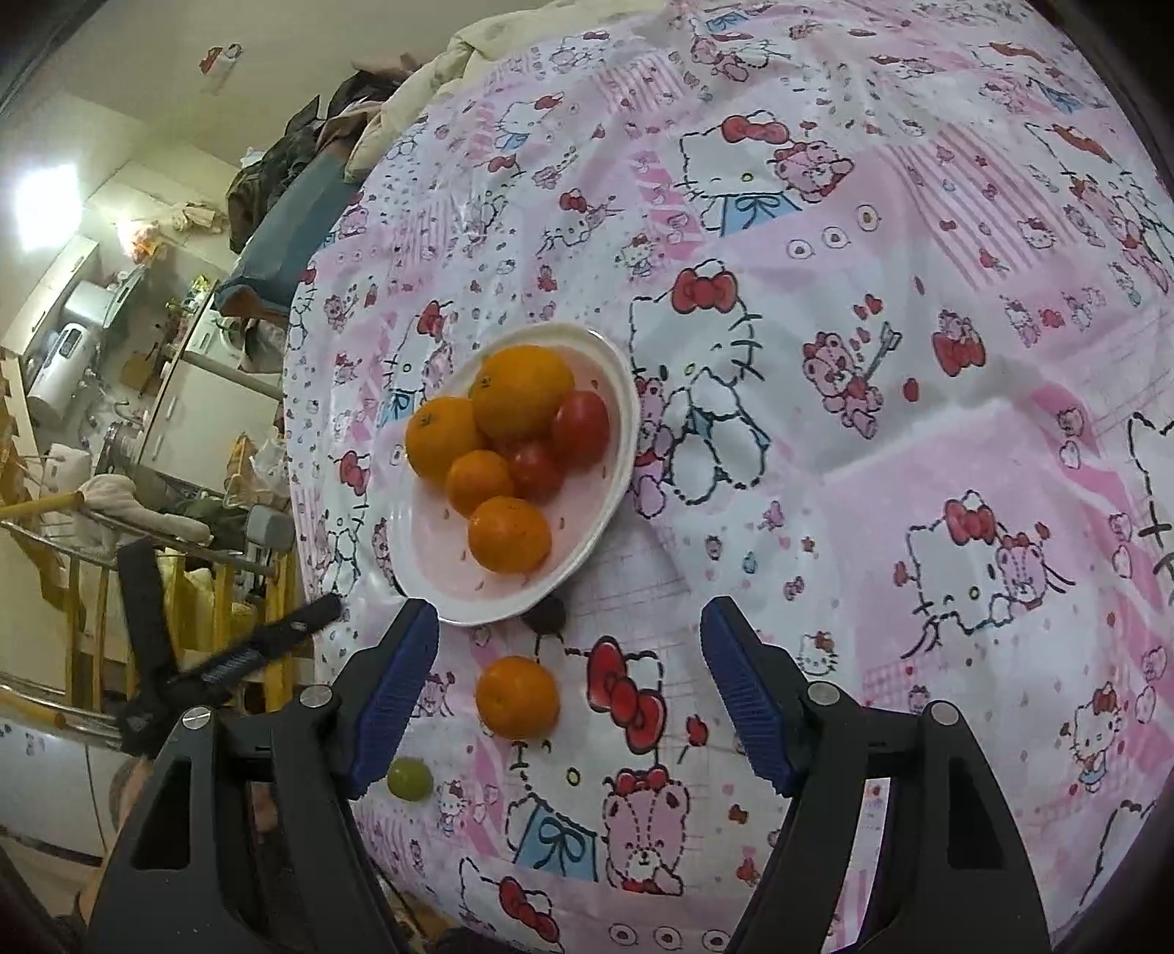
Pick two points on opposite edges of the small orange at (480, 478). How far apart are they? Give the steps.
Real span: about 4.1 cm
Edges: (446, 495), (509, 465)
Span in the image = sqrt((509 - 446)^2 + (495 - 465)^2) = 70 px
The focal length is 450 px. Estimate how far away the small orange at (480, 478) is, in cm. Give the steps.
Depth = focal length * real span / span in the image = 450 * 4.1 / 70 = 26.4 cm
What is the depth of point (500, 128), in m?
0.42
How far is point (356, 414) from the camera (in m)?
0.40
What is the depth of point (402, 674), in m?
0.09
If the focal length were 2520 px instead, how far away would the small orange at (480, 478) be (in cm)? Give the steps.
Depth = focal length * real span / span in the image = 2520 * 4.1 / 70 = 147.6 cm
